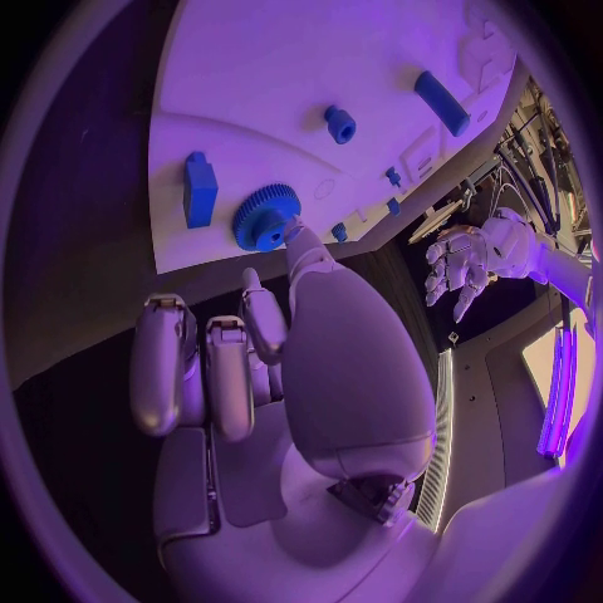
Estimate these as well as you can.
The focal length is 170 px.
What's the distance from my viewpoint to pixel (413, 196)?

30.6 cm

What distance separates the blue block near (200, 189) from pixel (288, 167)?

6.8 cm

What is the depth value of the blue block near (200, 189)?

5.9 cm

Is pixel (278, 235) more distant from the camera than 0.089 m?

yes

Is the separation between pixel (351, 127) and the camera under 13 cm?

yes

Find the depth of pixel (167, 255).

10.8 cm

